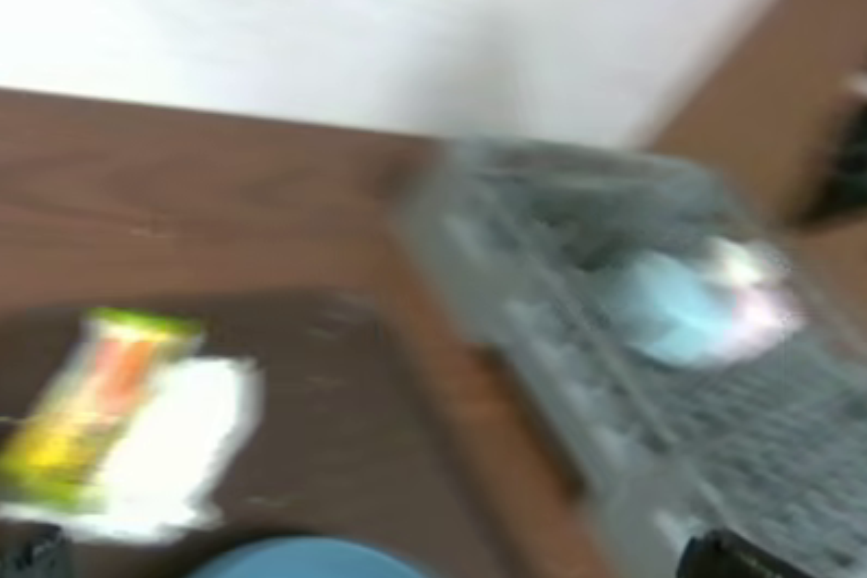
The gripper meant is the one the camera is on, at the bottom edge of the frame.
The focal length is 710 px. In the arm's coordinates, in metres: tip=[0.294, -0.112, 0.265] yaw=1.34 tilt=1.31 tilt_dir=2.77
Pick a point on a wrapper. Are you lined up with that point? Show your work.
Wrapper: at (86, 413)
Going straight down, the gripper lands: below the image
Offset right in the image ≈ -0.046 m
Offset up in the image ≈ 0.186 m
Image right, in the arm's axes = (cos(yaw), sin(yaw)) = (cos(1.34), sin(1.34)) = (0.229, 0.973)
Image up, in the arm's axes = (-sin(yaw), cos(yaw)) = (-0.973, 0.229)
Move = offset right * image right + offset up * image up = -0.046 * (0.229, 0.973) + 0.186 * (-0.973, 0.229) = (-0.192, -0.002) m
Goal = tip + move = (0.294, -0.112) + (-0.192, -0.002) = (0.102, -0.114) m
Distance to move = sqrt((-0.192)^2 + (-0.002)^2) = 0.192 m
Lined up (within 0.02 m)? 0.192 >= 0.02, so no
